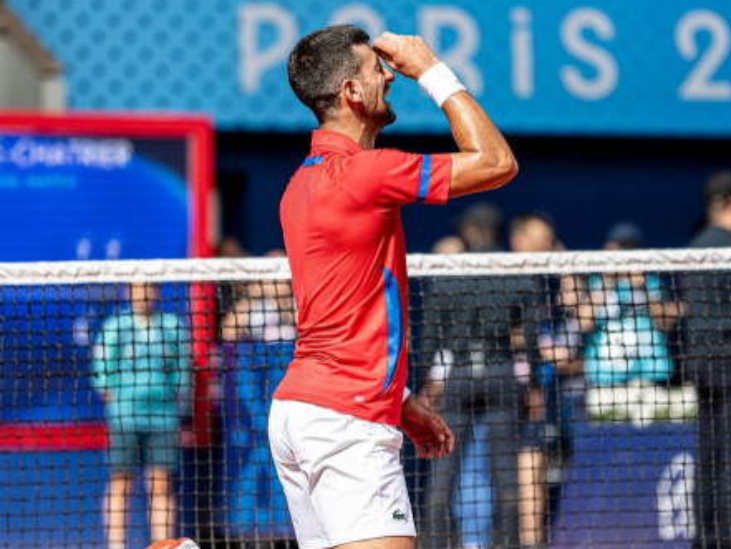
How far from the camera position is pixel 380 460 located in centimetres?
930

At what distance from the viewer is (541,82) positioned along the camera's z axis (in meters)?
27.3

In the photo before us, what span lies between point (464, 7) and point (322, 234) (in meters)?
18.0

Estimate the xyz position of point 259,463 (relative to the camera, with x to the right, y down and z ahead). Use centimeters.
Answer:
(-59, 105, 1756)

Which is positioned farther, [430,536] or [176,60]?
[176,60]

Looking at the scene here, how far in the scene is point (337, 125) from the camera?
964 centimetres

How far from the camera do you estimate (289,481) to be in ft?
31.9

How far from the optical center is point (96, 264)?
45.1 feet

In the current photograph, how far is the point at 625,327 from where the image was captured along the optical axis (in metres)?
17.7

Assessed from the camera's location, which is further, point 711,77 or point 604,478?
point 711,77

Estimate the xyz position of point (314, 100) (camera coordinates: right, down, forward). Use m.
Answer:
(-0.16, -0.53, 9.64)

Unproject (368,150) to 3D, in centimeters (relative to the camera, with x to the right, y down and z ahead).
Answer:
(1, -38, 952)

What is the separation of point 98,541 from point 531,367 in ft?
8.29

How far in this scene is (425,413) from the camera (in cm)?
1022

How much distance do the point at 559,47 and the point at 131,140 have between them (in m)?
7.41

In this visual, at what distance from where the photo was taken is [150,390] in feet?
52.7

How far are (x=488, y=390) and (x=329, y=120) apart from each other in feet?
25.0

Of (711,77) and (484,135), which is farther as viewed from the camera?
(711,77)

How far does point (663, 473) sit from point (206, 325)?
13.0 ft

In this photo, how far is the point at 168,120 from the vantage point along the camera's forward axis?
20.9 m

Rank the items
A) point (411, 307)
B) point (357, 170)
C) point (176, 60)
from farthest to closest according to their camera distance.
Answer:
point (176, 60) > point (411, 307) > point (357, 170)

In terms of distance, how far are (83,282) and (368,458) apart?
15.1 ft

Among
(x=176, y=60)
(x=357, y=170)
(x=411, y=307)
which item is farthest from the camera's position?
(x=176, y=60)
